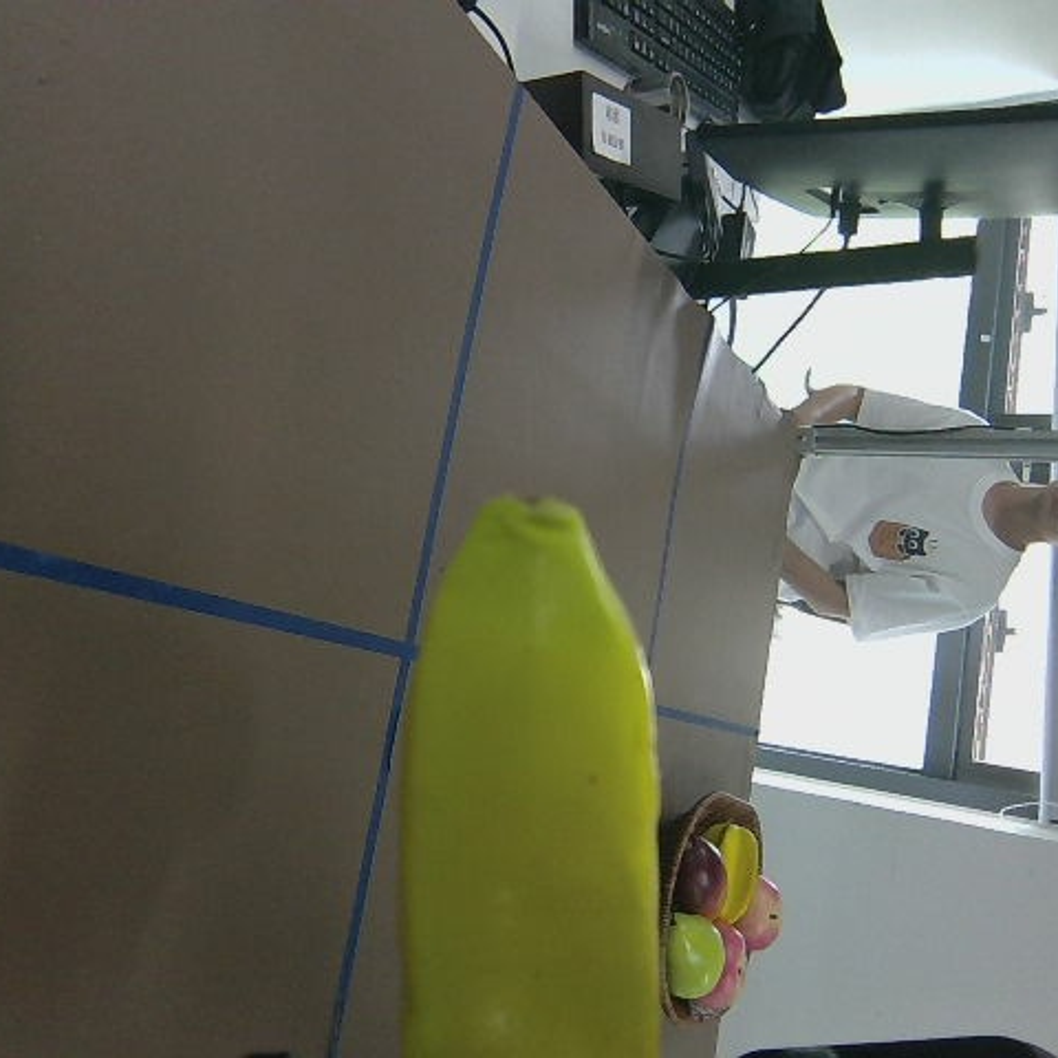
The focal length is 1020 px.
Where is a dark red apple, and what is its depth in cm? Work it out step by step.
Position in the image: (702, 882)
Edge pixels: (691, 913), (713, 846)
Apparent size = √((713 - 691)² + (913 - 846)²) = 71 px
Real size ≈ 6.9 cm
Distance from the camera = focal length · real size / apparent size = 1020 · 6.9 / 71 = 99.1 cm
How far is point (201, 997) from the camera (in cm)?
51.6
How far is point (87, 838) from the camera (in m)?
0.451
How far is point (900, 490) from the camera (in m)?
2.125
